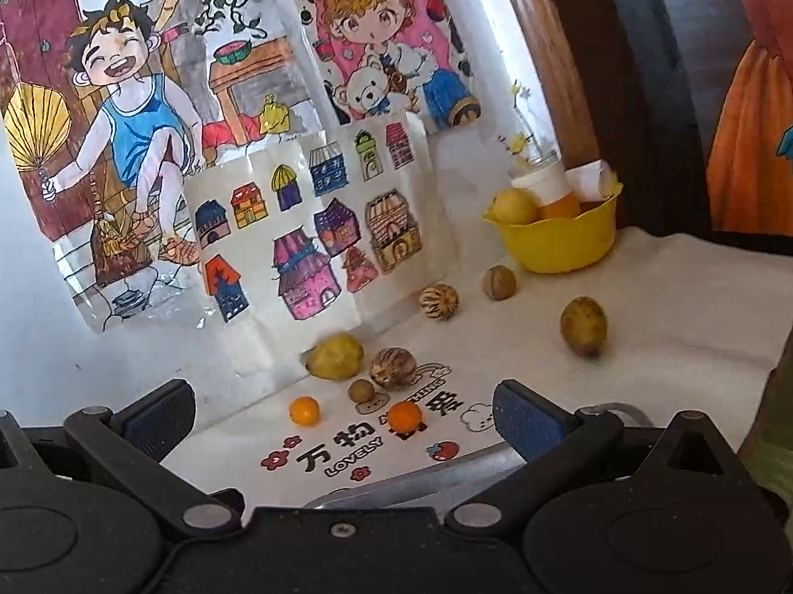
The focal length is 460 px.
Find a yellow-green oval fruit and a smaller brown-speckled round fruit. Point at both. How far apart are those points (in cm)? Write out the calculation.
Yellow-green oval fruit: pixel (583, 319), depth ≈ 41.9 cm
Smaller brown-speckled round fruit: pixel (394, 366), depth ≈ 49.2 cm
Gap in the image plane ≈ 19.3 cm
Depth gap = 49.2 - 41.9 = 7.3 cm
Straight-line distance = √(gap in the image plane² + depth gap²) = √(19.3² + 7.3²) = 20.6 cm
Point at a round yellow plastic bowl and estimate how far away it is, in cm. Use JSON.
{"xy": [555, 244], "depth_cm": 56.2}
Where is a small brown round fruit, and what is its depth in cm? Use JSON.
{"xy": [360, 391], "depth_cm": 50.6}
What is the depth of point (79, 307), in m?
0.476
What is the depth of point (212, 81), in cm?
51.1
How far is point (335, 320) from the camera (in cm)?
61.0
